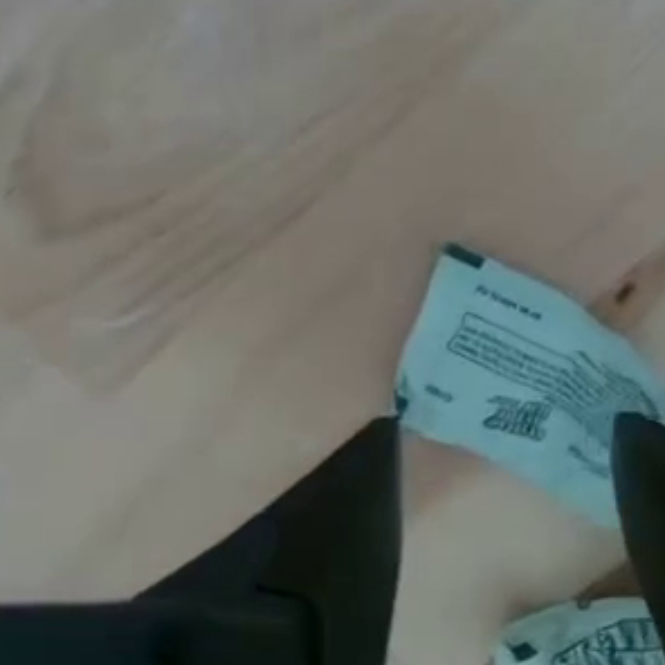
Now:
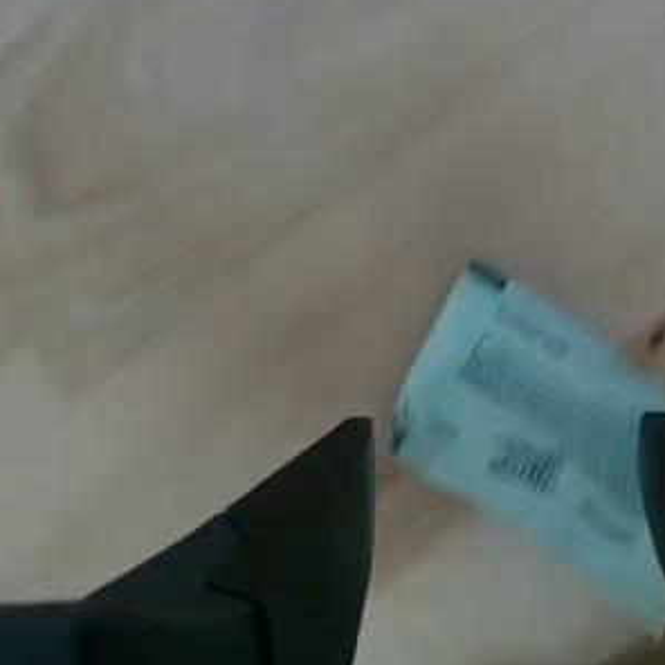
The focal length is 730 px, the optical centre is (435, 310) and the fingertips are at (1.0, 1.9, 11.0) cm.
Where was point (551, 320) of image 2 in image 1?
[526, 289]
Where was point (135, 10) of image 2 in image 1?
[113, 41]
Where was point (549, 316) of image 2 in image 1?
[524, 286]
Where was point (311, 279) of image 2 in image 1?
[304, 273]
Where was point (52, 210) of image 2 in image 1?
[58, 234]
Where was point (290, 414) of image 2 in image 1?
[301, 393]
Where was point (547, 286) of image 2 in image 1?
[519, 258]
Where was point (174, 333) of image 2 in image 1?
[186, 332]
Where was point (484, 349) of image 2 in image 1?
[468, 322]
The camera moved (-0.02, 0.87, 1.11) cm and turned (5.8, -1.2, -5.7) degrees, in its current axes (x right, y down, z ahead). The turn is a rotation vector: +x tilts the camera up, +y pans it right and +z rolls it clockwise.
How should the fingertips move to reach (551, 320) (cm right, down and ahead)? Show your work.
Same point in image 1: (526, 289)
Lens distortion: small
Without the rotation = (526, 289) rotated by (-5.8, 1.2, 5.7) degrees = (540, 373)
Shift in y = 373 - 320 = 53 px
Pixels from centre = 373 - 310 = 63 px
Depth = (focal length * move down - pixels from centre * move ahead) / shift = (730 * 0.87 - 63 * 1.11) / 53 = (635.1 - 69.93) / 53 = 565.17 / 53 = 10.7 cm
Right of the camera = (x - centre x) * depth / focal length = (551 - 435) * 10.7 / 730 = 1.7 cm
Down from the camera = (y - centre y) * depth / focal length = (320 - 310) * 10.7 / 730 = 0.1 cm
Offset = (right, down, depth) - fingertips = (1.7, 0.1, 10.7) - (1.0, 1.9, 11.0) = (0.7, -1.8, -0.3) cm
Between the fingers? maybe
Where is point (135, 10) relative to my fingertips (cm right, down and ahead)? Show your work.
Same point in image 1: (113, 41)
Lens distortion: small
Without the rotation = (113, 41) rotated by (-5.8, 1.2, 5.7) degrees = (165, 96)
Shift in y = 96 - 10 = 86 px
Pixels from centre = 96 - 310 = -214 px
Depth = (focal length * move down - pixels from centre * move ahead) / shift = (730 * 0.87 - (-214) * 1.11) / 86 = (635.1 - (-237.54)) / 86 = 872.64 / 86 = 10.1 cm
Right of the camera = (x - centre x) * depth / focal length = (135 - 435) * 10.1 / 730 = -4.2 cm
Down from the camera = (y - centre y) * depth / focal length = (10 - 310) * 10.1 / 730 = -4.2 cm
Offset = (right, down, depth) - fingertips = (-4.2, -4.2, 10.1) - (1.0, 1.9, 11.0) = (-5.2, -6.1, -0.9) cm
Between the fingers? no
